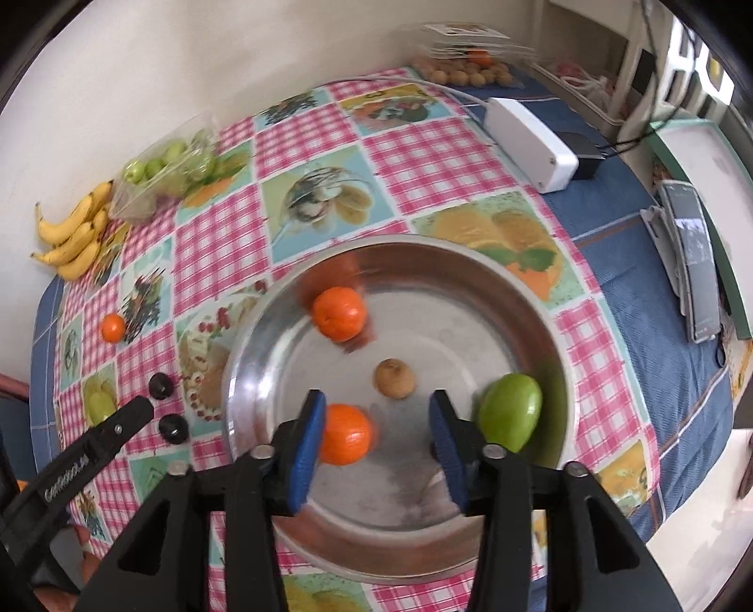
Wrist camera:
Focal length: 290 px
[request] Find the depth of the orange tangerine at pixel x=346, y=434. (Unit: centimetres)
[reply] 15.7 cm
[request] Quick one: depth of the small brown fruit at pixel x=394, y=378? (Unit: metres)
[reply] 0.174 m
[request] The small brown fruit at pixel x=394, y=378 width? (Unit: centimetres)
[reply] 2.8 cm
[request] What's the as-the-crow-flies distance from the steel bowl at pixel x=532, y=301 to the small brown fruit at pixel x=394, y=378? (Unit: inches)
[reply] 4.0 in
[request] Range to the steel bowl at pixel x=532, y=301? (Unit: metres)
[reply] 0.164 m
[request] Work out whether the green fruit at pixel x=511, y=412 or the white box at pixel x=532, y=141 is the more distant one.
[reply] The white box
